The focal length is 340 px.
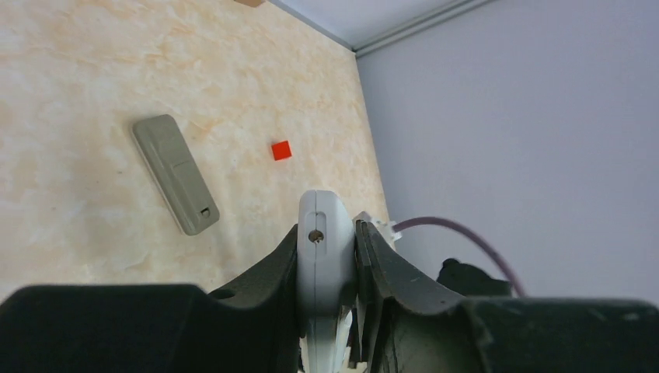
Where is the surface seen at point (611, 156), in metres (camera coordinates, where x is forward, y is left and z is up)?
(0.688, -0.573, 0.062)

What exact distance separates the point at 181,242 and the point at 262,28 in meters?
0.39

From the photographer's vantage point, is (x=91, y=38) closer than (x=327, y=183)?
Yes

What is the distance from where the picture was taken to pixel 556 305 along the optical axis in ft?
0.11

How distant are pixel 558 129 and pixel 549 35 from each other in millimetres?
206

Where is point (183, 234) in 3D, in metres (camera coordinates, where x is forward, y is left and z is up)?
(0.372, 0.168, -0.053)

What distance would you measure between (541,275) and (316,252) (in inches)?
32.97

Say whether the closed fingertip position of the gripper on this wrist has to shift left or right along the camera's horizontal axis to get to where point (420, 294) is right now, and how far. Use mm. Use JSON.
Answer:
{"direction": "right", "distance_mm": 20}

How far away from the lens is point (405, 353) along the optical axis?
60 mm

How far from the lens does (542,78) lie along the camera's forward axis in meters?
0.74

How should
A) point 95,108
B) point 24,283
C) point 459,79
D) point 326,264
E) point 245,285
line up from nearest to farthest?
point 245,285, point 326,264, point 24,283, point 95,108, point 459,79

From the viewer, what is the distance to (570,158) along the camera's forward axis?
2.372ft

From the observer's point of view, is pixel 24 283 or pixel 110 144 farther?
pixel 110 144

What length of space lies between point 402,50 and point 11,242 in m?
0.87

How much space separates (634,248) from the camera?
681 mm

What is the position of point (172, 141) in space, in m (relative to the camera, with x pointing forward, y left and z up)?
(0.359, 0.175, 0.049)

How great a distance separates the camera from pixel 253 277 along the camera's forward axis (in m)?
0.09

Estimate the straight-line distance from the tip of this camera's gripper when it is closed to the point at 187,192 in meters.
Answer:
0.27

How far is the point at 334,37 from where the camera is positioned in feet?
2.75

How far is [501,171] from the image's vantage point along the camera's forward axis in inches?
31.25

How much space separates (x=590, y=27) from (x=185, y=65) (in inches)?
31.10

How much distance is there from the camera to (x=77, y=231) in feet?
0.94

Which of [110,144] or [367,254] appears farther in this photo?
[110,144]

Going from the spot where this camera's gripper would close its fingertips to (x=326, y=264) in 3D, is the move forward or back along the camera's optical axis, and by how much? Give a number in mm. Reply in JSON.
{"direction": "back", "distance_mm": 42}

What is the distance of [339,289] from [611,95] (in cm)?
83.7

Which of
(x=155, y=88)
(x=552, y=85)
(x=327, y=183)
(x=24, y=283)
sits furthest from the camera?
(x=552, y=85)

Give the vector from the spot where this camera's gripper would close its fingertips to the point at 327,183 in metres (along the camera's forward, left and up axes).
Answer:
(0.502, 0.014, 0.025)
